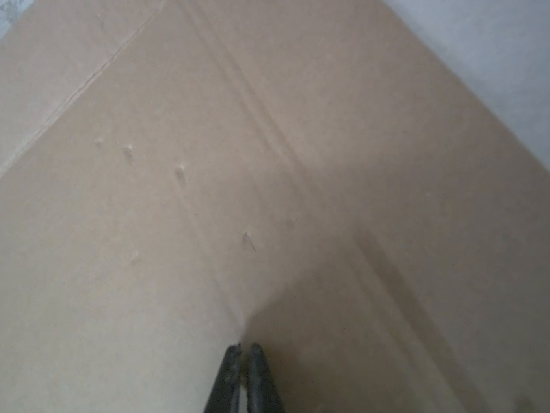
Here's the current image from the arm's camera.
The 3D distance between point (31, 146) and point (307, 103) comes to 16 cm.
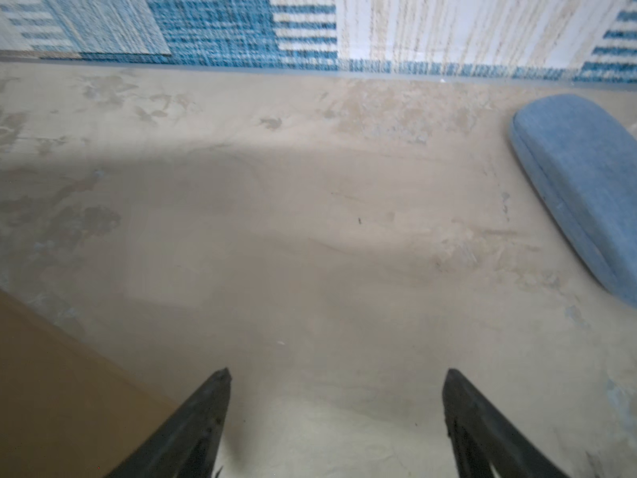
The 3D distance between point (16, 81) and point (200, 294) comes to 37 cm.
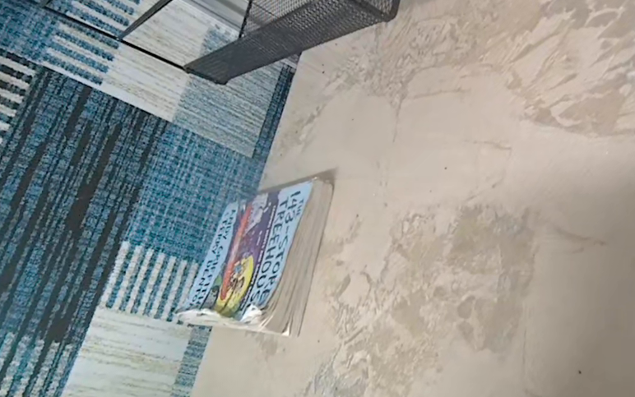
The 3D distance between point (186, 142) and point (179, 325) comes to 21 cm.
